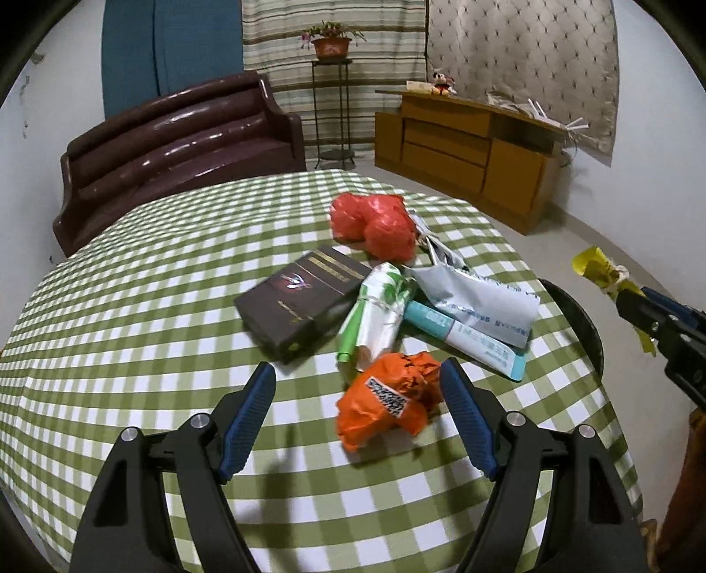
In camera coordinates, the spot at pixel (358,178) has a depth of 429mm.
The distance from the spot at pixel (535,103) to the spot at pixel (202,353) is 2017mm.
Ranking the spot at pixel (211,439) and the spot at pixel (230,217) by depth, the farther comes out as the spot at pixel (230,217).
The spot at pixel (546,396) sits 130mm from the camera.
